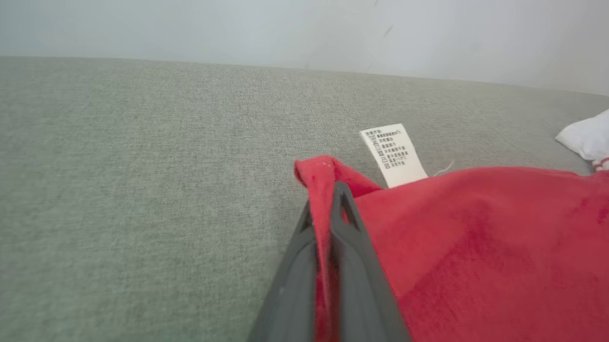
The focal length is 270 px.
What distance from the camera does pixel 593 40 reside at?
49.3 centimetres

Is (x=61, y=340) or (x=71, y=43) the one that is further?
(x=71, y=43)

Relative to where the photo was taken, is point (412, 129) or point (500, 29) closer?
point (412, 129)

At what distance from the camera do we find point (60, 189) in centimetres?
13.2

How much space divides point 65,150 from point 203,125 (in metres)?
0.073

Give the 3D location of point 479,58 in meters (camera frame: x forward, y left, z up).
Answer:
(0.484, -0.327, 0.211)

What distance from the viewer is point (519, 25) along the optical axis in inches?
17.85

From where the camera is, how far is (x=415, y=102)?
276 mm

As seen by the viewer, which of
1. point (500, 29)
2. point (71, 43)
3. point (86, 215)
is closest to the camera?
point (86, 215)

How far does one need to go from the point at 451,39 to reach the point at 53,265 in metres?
0.558

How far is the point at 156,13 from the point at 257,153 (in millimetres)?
318

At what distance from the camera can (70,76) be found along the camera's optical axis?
0.212m

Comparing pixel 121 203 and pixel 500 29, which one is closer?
pixel 121 203

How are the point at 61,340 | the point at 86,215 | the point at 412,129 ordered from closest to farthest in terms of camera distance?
the point at 61,340 < the point at 86,215 < the point at 412,129

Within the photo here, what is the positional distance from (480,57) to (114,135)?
0.573 meters

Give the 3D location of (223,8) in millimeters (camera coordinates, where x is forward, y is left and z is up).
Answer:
(374, 107, 217)

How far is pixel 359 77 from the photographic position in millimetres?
297

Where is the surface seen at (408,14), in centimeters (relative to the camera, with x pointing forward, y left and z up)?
(41.5, -16.2, 24.3)

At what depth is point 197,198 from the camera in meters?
0.139

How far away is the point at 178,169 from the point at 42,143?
7.6 cm

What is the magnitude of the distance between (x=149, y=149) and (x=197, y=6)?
0.295 meters

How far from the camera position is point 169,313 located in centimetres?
10.0

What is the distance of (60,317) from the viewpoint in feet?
0.311
